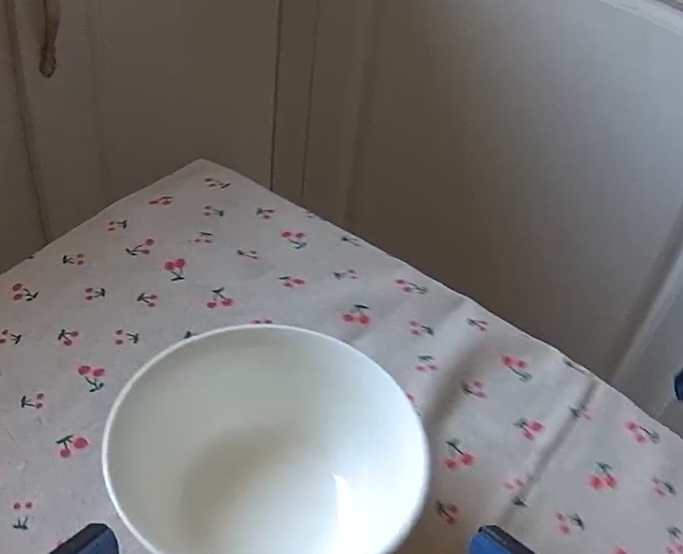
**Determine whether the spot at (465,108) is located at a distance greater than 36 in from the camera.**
no

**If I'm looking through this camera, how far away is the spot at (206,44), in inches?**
28.1 in

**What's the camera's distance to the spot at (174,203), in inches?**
15.6 in

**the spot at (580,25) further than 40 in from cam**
no

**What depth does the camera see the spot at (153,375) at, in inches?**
8.9 in

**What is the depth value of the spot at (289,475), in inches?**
10.1 in

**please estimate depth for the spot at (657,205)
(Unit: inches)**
24.4 in

